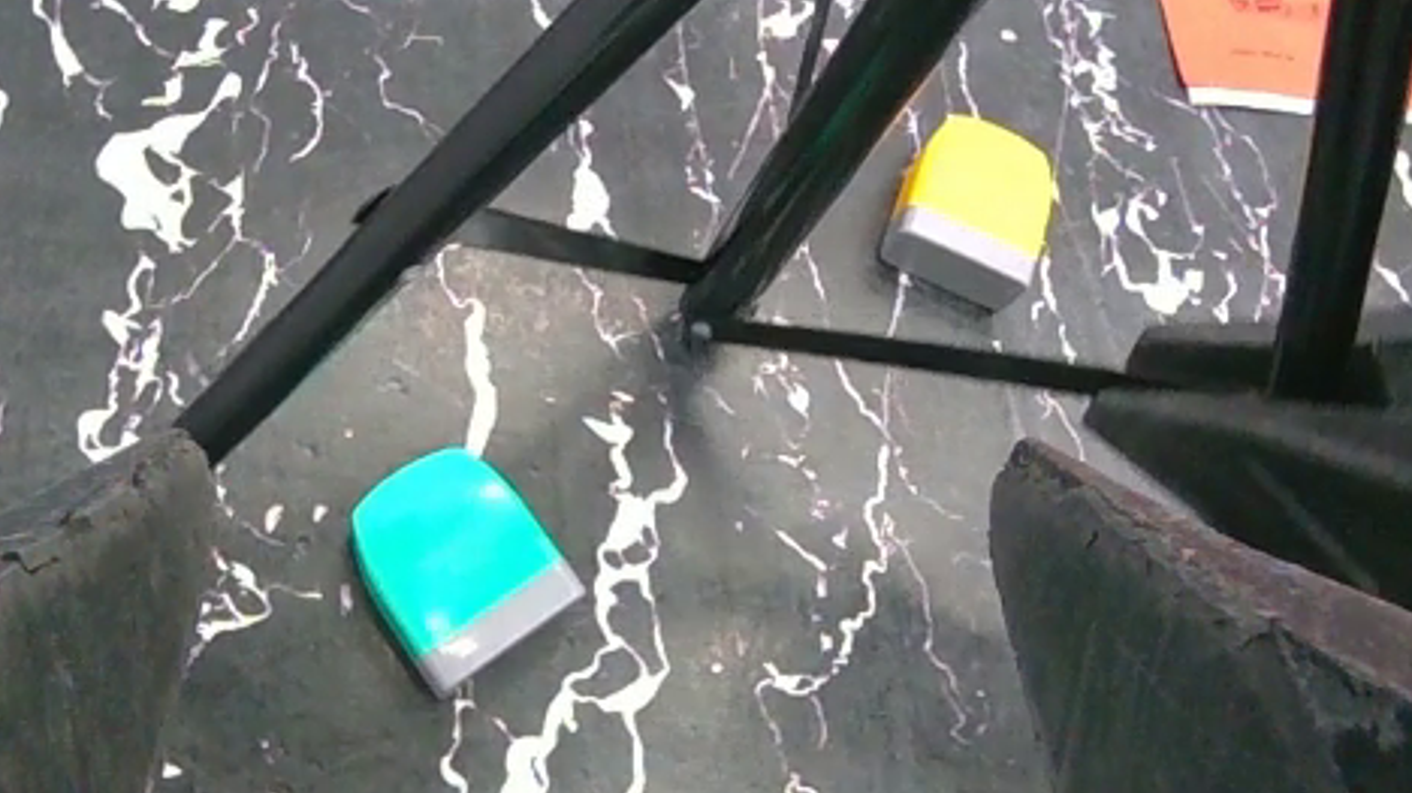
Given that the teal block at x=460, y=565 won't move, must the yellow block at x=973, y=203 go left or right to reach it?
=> Left
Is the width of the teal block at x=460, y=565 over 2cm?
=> Yep
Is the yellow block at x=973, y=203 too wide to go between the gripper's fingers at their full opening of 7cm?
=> Nope
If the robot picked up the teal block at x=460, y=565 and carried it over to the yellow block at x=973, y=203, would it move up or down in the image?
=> Up
